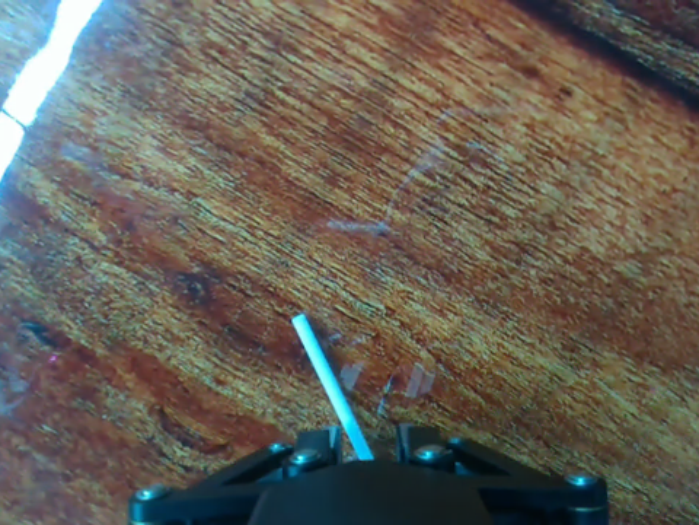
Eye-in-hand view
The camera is 0.255 meters above the work surface.
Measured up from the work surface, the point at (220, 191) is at 0.000 meters.
